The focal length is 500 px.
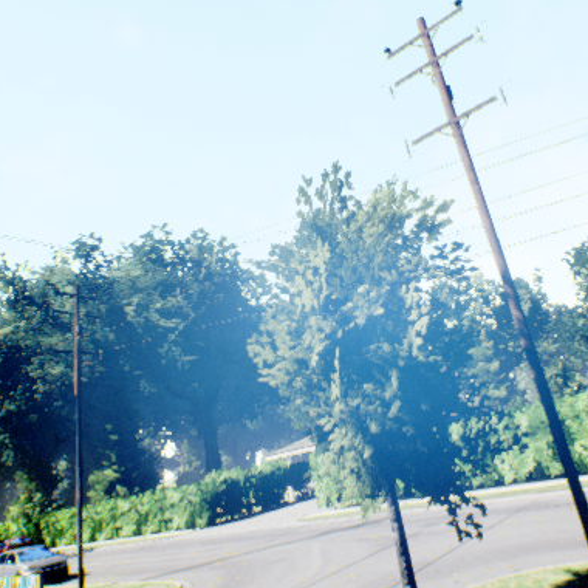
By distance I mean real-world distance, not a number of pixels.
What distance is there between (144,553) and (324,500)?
32.4ft

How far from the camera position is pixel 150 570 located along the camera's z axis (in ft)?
70.6

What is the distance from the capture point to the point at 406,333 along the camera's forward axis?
19.7 ft

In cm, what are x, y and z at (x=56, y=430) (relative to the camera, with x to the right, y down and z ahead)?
(-3175, 1842, 7171)

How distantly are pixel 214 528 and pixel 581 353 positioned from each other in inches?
2203

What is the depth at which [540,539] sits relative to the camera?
11814 mm

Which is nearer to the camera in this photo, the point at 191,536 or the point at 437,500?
the point at 437,500

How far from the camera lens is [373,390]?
6523 millimetres

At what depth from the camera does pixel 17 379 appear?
2842 inches

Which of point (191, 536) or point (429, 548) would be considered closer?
point (429, 548)

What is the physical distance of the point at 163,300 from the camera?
210 ft

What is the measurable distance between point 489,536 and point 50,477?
74454 millimetres

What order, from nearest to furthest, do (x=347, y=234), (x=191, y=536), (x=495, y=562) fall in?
(x=347, y=234)
(x=495, y=562)
(x=191, y=536)

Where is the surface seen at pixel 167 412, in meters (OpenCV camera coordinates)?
(-18.53, 17.68, 77.73)

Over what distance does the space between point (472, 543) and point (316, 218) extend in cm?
1016

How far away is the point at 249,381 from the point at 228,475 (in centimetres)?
3181

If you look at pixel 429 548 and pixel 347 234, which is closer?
pixel 347 234

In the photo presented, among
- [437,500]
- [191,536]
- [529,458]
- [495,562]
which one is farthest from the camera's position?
[191,536]

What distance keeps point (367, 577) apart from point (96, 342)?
61.8 meters

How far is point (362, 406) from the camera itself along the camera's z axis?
21.3 ft

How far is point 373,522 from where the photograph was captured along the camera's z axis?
2080 centimetres

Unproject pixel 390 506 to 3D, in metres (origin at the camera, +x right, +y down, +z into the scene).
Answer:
(1.42, 3.05, 7.19)

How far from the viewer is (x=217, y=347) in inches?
2564
